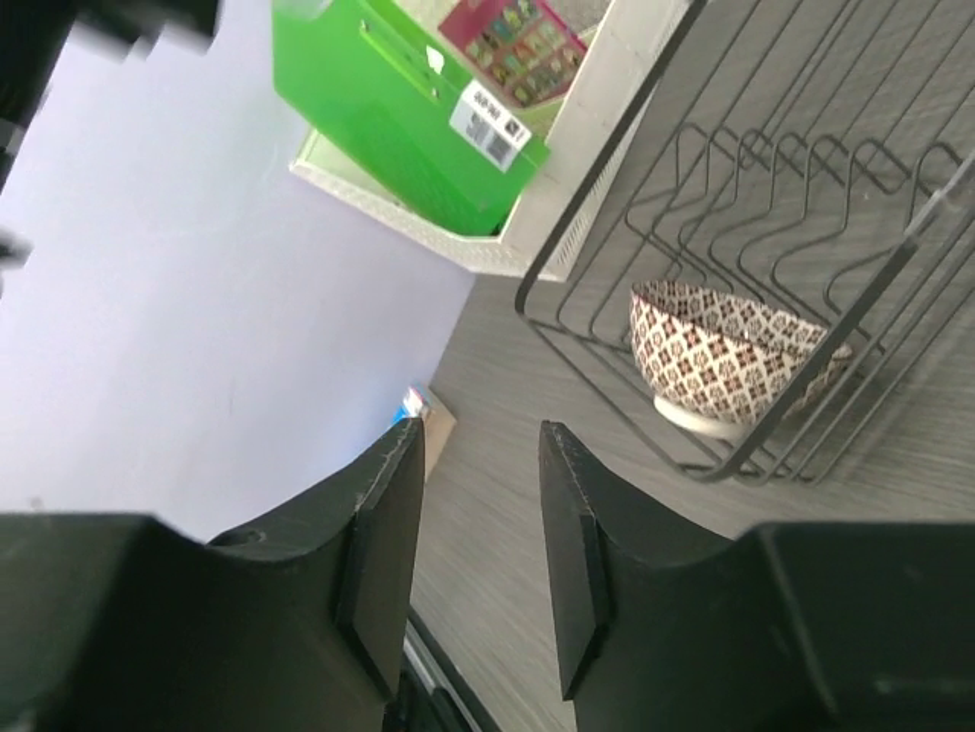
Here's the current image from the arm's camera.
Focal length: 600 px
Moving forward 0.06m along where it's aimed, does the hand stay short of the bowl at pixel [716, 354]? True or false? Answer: True
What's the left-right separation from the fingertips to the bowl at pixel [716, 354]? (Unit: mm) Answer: 106mm right
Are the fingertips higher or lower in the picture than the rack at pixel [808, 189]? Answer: Lower
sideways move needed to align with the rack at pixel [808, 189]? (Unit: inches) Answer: 8.5in right
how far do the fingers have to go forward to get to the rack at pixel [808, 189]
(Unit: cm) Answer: 26.6cm
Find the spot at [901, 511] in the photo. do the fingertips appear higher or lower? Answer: Higher
